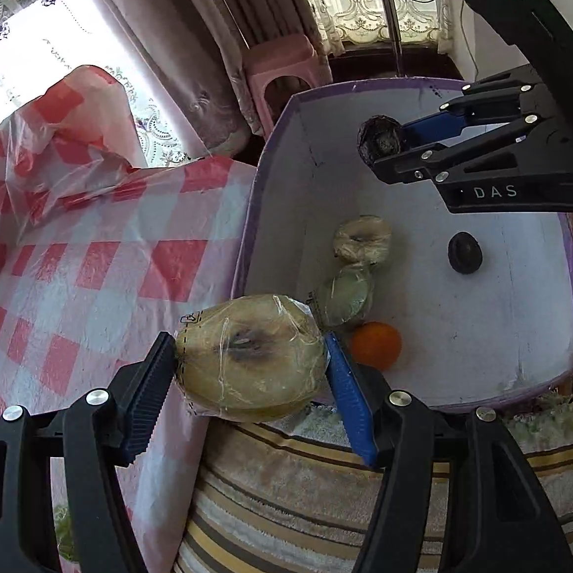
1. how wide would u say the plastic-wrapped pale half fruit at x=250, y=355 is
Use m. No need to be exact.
I'd estimate 0.06 meters.
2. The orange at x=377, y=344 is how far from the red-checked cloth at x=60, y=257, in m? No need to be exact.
My estimate is 0.37 meters.
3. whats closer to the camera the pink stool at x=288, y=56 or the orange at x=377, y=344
The orange is nearer the lens.
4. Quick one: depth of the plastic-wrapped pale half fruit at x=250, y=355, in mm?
113 millimeters or so.
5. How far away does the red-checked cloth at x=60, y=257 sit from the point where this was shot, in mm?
That's 336 millimeters.
